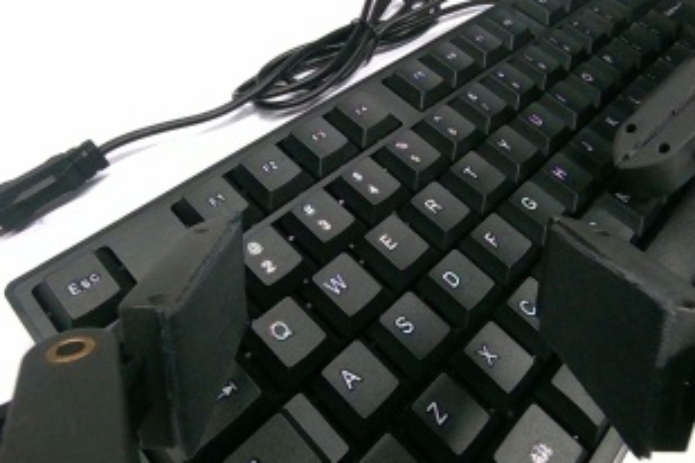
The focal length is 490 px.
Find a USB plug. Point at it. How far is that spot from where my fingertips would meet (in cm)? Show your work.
Where the fingertips would meet: pixel (392, 250), depth ≈ 11.4 cm
USB plug: pixel (28, 196), depth ≈ 14.1 cm
Ahead = object depth - fingertip depth = 14.1 - 11.4 = 2.7 cm
Right of the fingertips ≈ -10.3 cm
Down from the fingertips ≈ -1.4 cm
Total distance = √(ahead² + right² + down²) = √(2.7² + (-10.3)² + (-1.4)²) = 10.7 cm
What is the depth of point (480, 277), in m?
0.13
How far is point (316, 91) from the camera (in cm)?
18.4
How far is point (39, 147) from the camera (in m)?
0.16
